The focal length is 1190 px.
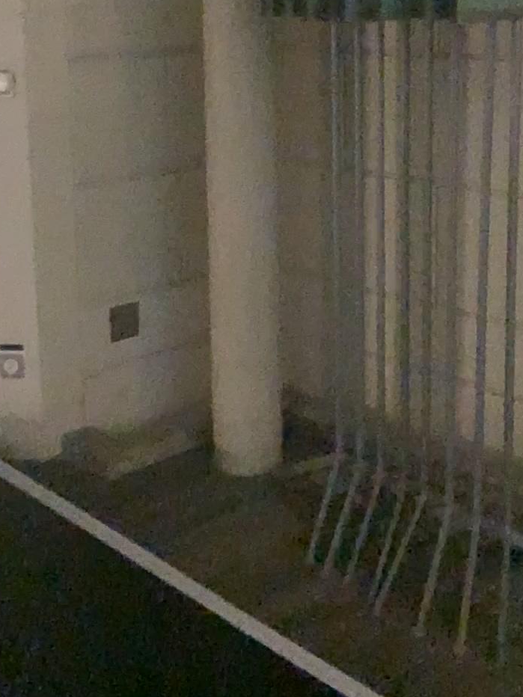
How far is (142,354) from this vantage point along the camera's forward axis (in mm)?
4037

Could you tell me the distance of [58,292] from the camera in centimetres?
378

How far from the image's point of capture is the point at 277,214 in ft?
12.6

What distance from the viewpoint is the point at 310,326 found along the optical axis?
12.5 ft

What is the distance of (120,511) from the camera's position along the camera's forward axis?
343 centimetres

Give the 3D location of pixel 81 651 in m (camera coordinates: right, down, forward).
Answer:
(-0.39, 0.64, 2.67)

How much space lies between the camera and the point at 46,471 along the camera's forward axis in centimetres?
363

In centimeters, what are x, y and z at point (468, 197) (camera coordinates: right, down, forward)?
(62, -45, 356)

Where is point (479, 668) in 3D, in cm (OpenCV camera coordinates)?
(48, 70, 274)

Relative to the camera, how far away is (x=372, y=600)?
3.00 metres

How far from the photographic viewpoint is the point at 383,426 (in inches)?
147

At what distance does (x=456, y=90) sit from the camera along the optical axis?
11.4 feet

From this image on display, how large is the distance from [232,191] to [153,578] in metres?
1.16

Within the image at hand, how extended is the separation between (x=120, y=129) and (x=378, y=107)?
0.84m
